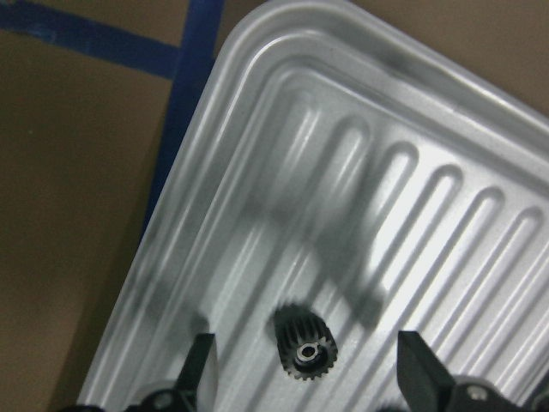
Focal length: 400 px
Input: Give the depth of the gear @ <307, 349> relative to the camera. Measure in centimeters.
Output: Around 15.2 cm.
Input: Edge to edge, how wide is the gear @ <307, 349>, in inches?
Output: Around 0.8 in.
